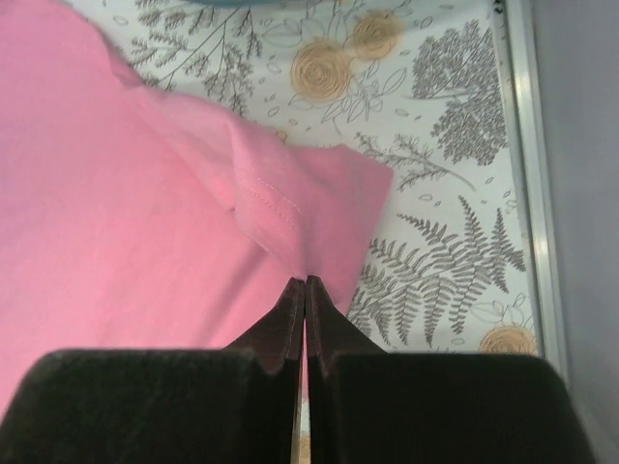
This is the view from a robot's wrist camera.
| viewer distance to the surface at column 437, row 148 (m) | 0.25 |
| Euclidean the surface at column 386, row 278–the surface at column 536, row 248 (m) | 0.11 |
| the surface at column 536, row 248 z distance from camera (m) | 0.28 |
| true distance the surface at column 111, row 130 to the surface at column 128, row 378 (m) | 0.28 |
